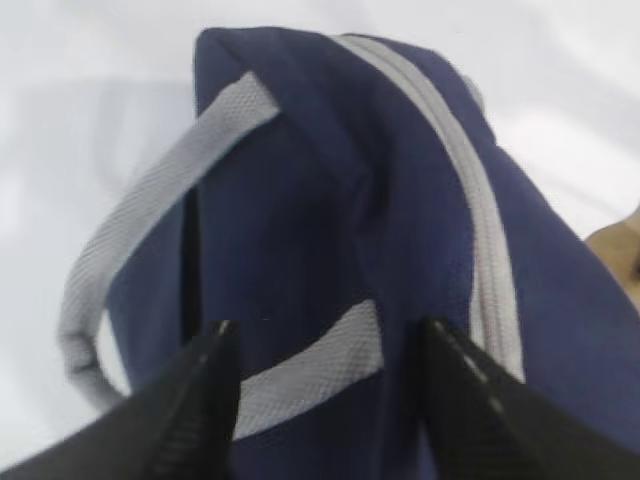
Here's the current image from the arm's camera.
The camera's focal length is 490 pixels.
**How far off is the surface at column 604, row 238 from whoever took this picture? (Unit: centimeters)**
38.3 centimeters

**Which lies at a shorter distance from the camera: the surface at column 589, row 95 or the surface at column 23, row 297?**
the surface at column 23, row 297

**Depth reading at the surface at column 8, row 64? (Unit: centimeters)**
33.8 centimeters

**So how far away from us is the surface at column 139, row 399 in this picture? (Unit: centimeters)**
8.2 centimeters

**Could you estimate how far the surface at column 207, row 412 is from the camera? (Unit: centimeters)**
9.3 centimeters

**please estimate depth for the surface at column 488, row 416
(Unit: centimeters)**
7.8 centimeters

